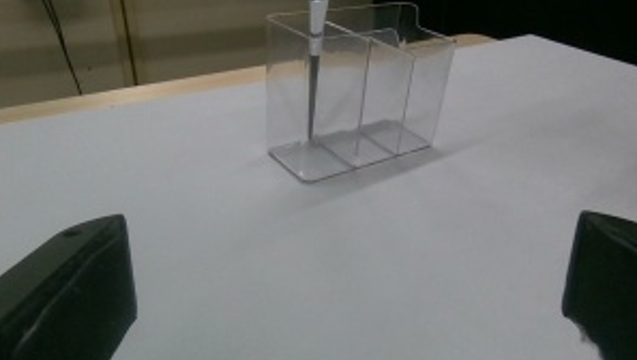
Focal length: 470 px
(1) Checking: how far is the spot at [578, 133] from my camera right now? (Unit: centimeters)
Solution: 42.2
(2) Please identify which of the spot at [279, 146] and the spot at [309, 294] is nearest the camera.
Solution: spot at [309, 294]
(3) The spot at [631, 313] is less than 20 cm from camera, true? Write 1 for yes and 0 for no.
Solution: 1
